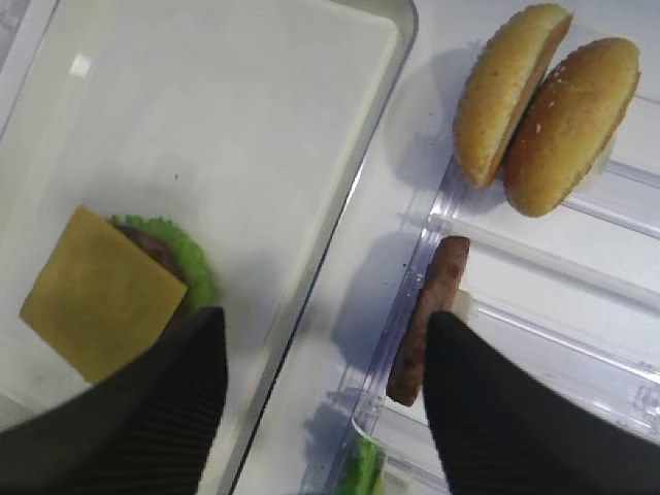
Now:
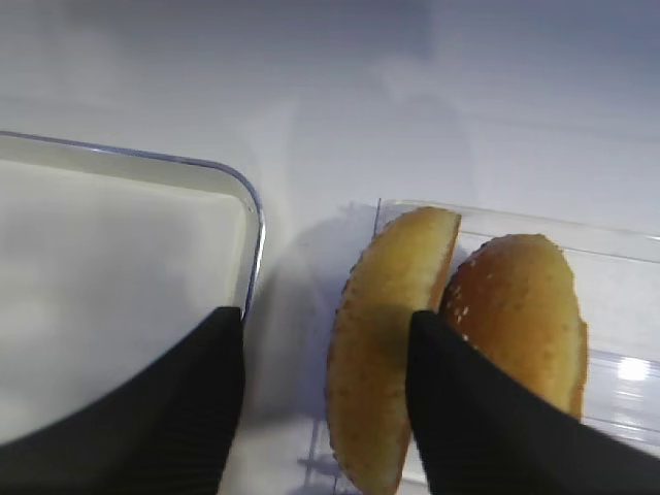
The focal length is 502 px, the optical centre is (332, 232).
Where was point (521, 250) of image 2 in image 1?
[610, 39]
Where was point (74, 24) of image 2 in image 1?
out of view
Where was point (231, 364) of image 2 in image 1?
on the gripper
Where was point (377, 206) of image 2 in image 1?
hidden
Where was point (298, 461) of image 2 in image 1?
[397, 214]
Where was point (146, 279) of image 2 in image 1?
[313, 71]
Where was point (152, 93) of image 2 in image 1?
out of view
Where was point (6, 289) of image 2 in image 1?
[210, 61]
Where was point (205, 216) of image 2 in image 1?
[366, 31]
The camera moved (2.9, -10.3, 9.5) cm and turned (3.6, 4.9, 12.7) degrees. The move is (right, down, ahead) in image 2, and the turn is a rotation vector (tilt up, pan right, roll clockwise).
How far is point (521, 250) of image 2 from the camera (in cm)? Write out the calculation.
Same point in image 1: (610, 39)
Lens distortion: small
With the camera's turn undone = (610, 39) rotated by (-3.6, -4.9, -12.7) degrees = (509, 33)
Disparity in y = 33 − 250 = -217 px
Pixels from centre = 33 − 232 = -199 px
Depth = (focal length × move down − pixels from centre × move ahead) / disparity = (502 × (-10.3) − (-199) × 9.5) / (-217) = (-5170.6 − (-1890.5)) / (-217) = -3280.1 / (-217) = 15.1 cm
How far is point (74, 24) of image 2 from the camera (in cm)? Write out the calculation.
Same point in image 1: out of view, so can't triangulate
Estimated depth ≈ 27.5 cm
